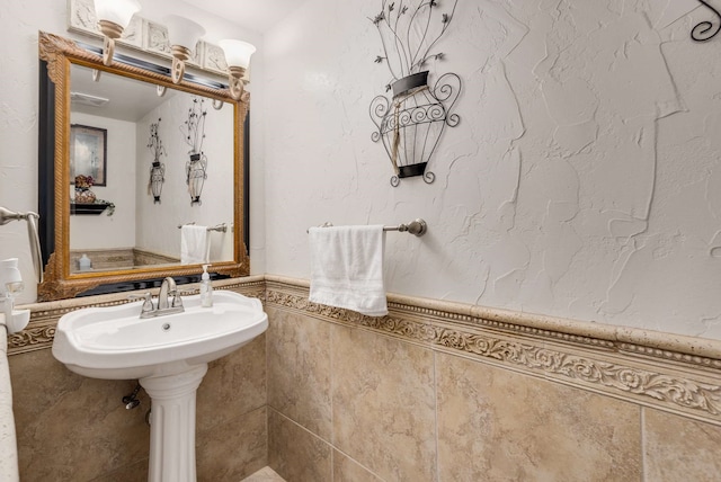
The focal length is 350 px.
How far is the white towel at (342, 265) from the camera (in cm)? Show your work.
Opposite edges: (367, 225), (367, 316)
Real size ~ 32.1 cm
Apparent size = 316 - 225 = 91 px
Depth = focal length * real size / apparent size = 350 * 32.1 / 91 = 123.5 cm
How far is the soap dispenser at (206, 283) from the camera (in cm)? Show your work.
Opposite edges: (207, 264), (206, 307)
Real size ~ 18.4 cm
Apparent size = sqrt((207 - 206)**2 + (307 - 264)**2) = 43 px
Depth = focal length * real size / apparent size = 350 * 18.4 / 43 = 149.8 cm
